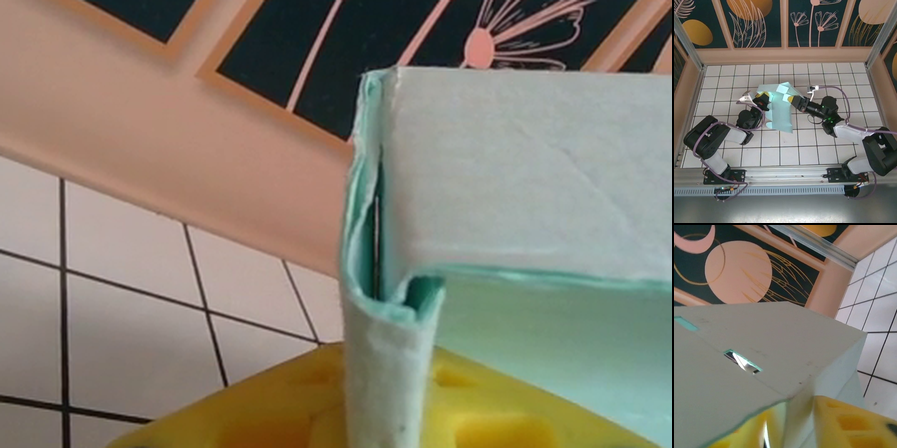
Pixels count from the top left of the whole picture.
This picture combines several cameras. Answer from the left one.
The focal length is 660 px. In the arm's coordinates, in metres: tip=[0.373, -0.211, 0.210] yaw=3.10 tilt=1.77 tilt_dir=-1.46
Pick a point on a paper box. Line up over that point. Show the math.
Paper box: at (633, 203)
Where the gripper would land: (373, 379)
Error right in the picture ~ -0.006 m, after correcting for the viewing angle (in raw pixels, the point is right of the landing spot)
Error up in the picture ~ -0.034 m, after correcting for the viewing angle (in raw pixels, the point is above the landing spot)
Picture right, in the arm's axes = (cos(yaw), sin(yaw)) = (cos(3.10), sin(3.10)) = (-0.999, 0.042)
Picture up, in the arm's axes = (-sin(yaw), cos(yaw)) = (-0.042, -0.999)
Move = error right * picture right + error up * picture up = -0.006 * (-0.999, 0.042) + (-0.034) * (-0.042, -0.999) = (0.007, 0.034) m
Goal = tip + move = (0.373, -0.211) + (0.007, 0.034) = (0.380, -0.177) m
Length of the move = sqrt(0.007**2 + 0.034**2) = 0.035 m
Lined up before moving (within 0.02 m)? 0.035 >= 0.02, so no
